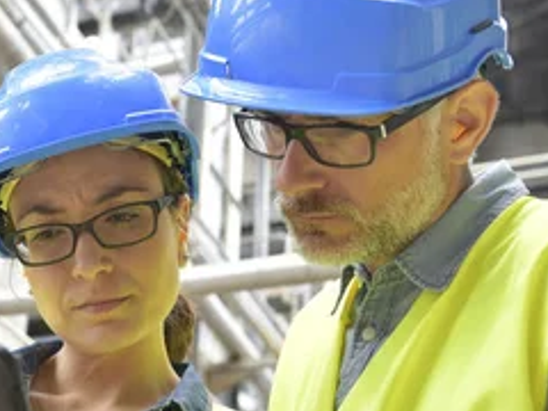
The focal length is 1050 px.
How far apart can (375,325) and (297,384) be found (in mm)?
190

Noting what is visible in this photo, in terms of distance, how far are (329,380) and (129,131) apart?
1.25 ft

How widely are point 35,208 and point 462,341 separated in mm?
557

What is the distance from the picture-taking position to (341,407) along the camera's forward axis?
106cm

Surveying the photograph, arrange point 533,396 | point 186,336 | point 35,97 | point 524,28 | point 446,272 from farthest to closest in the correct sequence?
point 524,28, point 186,336, point 35,97, point 446,272, point 533,396

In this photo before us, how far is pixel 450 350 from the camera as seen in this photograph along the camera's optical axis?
0.98m

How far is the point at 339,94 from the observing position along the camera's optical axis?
1.05m

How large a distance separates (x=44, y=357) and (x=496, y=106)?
27.4 inches

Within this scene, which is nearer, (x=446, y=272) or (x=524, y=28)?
(x=446, y=272)

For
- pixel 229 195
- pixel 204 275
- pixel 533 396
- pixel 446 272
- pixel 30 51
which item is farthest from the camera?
pixel 229 195

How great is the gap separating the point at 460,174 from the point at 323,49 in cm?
21

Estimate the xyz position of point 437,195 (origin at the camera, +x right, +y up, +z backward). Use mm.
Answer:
(165, 10, -1113)

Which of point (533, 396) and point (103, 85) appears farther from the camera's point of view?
point (103, 85)

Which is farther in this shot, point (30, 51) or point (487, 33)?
point (30, 51)

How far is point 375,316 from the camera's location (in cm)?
116

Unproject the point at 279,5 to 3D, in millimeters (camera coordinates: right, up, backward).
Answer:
(5, 205, -1098)

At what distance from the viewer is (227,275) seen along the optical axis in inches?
137

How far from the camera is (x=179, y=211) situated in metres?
1.39

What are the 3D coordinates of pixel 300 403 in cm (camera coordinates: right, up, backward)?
(3, -24, -128)

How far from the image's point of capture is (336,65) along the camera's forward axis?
1.06m

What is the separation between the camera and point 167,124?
132cm

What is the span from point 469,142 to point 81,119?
1.49ft

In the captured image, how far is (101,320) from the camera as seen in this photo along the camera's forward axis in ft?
4.14
